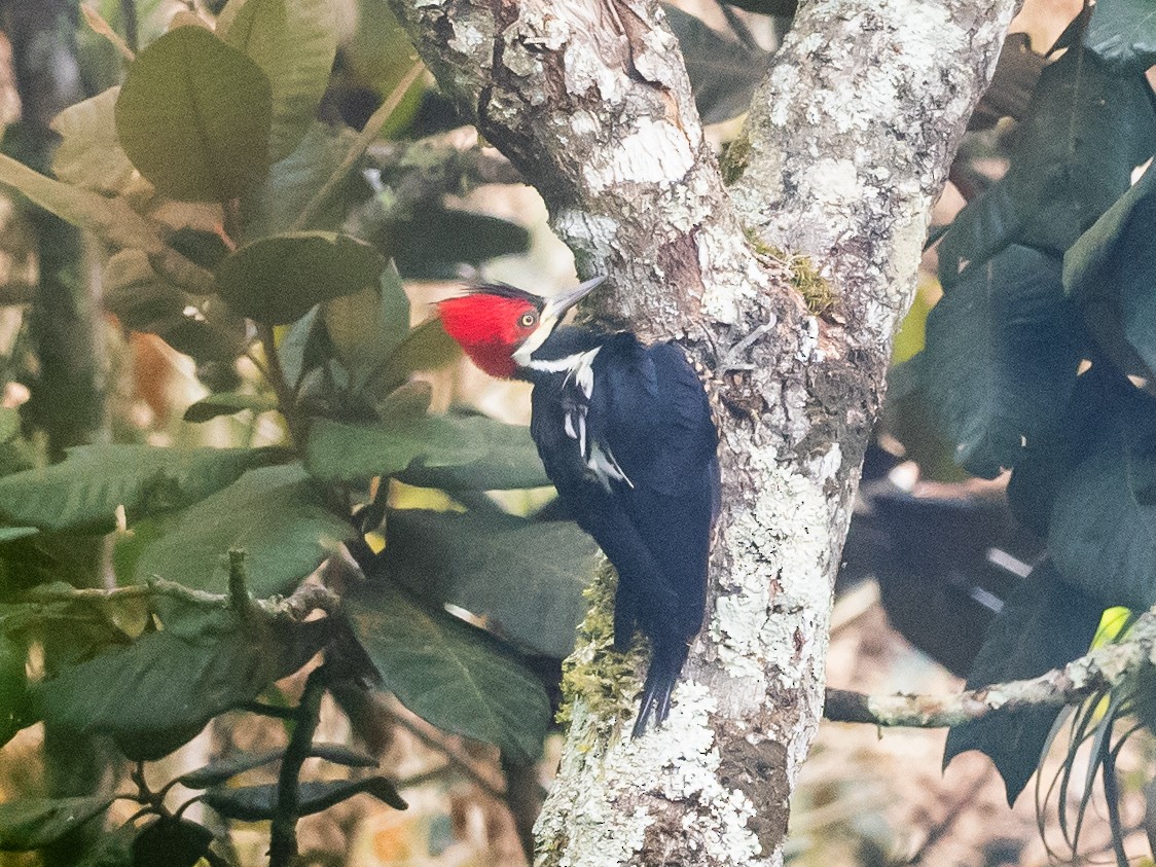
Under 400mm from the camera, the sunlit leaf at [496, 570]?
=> no
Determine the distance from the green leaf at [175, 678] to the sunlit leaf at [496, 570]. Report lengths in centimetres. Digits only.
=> 20.5
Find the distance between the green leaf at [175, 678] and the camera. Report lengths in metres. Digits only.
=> 0.879
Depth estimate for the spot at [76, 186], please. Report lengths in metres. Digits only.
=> 0.915
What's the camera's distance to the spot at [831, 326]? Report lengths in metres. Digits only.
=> 0.799
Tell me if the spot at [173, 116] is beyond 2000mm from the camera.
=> no
